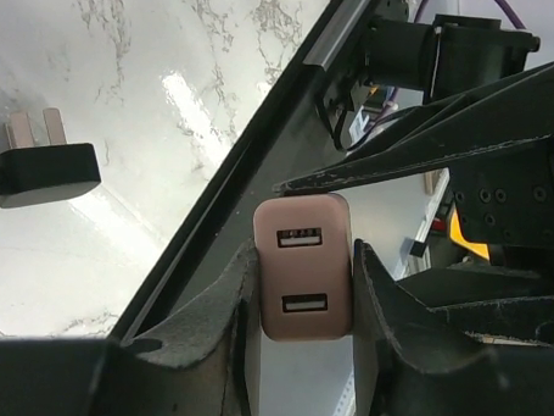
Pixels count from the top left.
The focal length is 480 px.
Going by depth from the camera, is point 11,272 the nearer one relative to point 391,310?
no
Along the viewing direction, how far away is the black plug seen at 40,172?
approx. 7.4 inches
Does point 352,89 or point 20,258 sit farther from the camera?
point 352,89
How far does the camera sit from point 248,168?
approx. 14.4 inches
